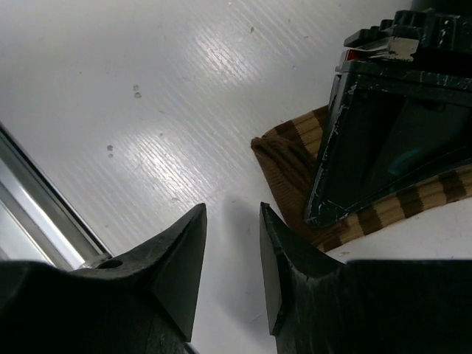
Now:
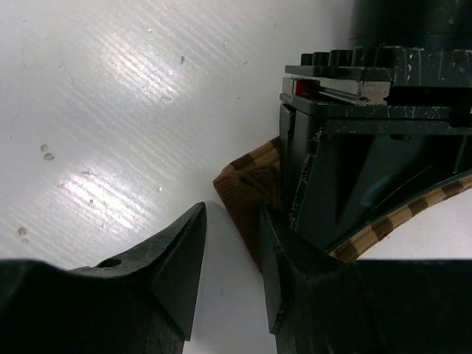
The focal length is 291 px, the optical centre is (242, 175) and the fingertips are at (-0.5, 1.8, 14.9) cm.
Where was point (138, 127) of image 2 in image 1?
[206, 81]
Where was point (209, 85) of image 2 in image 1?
[270, 53]
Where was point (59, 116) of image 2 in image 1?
[150, 65]
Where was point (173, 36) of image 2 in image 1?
[248, 9]
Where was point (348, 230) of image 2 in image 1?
[372, 194]
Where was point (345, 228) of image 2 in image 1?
[370, 193]
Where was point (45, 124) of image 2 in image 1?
[140, 70]
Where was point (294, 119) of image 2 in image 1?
[339, 83]
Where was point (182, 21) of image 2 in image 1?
out of view
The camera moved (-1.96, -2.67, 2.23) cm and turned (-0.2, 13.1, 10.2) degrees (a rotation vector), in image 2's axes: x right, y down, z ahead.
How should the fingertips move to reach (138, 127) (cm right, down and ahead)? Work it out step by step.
Match in image 1: (206, 81)
Lens distortion: small
With the camera's turn undone = (206, 81) rotated by (0.2, -13.1, -10.2) degrees = (118, 88)
Parallax in y = 88 - 127 = -39 px
Pixels from centre = 88 - 175 = -87 px
Depth = (focal length * move down - pixels from centre * move ahead) / parallax = (291 * (-2.67) - (-87) * 2.23) / (-39) = (-776.97 - (-194.01)) / (-39) = -582.96 / (-39) = 14.9 cm
Right of the camera = (x - centre x) * depth / focal length = (138 - 242) * 14.9 / 291 = -5.3 cm
Down from the camera = (y - centre y) * depth / focal length = (127 - 175) * 14.9 / 291 = -2.5 cm
Offset = (right, down, depth) - fingertips = (-5.3, -2.5, 14.9) - (-0.5, 1.8, 14.9) = (-4.8, -4.3, 0.0) cm
Between the fingers? no
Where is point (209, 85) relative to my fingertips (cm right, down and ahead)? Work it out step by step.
Match in image 1: (270, 53)
Lens distortion: small
With the camera's turn undone = (270, 53) rotated by (0.2, -13.1, -10.2) degrees = (181, 53)
Parallax in y = 53 - 85 = -32 px
Pixels from centre = 53 - 175 = -122 px
Depth = (focal length * move down - pixels from centre * move ahead) / parallax = (291 * (-2.67) - (-122) * 2.23) / (-32) = (-776.97 - (-272.06)) / (-32) = -504.91 / (-32) = 15.8 cm
Right of the camera = (x - centre x) * depth / focal length = (209 - 242) * 15.8 / 291 = -1.8 cm
Down from the camera = (y - centre y) * depth / focal length = (85 - 175) * 15.8 / 291 = -4.9 cm
Offset = (right, down, depth) - fingertips = (-1.8, -4.9, 15.8) - (-0.5, 1.8, 14.9) = (-1.3, -6.7, 0.9) cm
Between the fingers? no
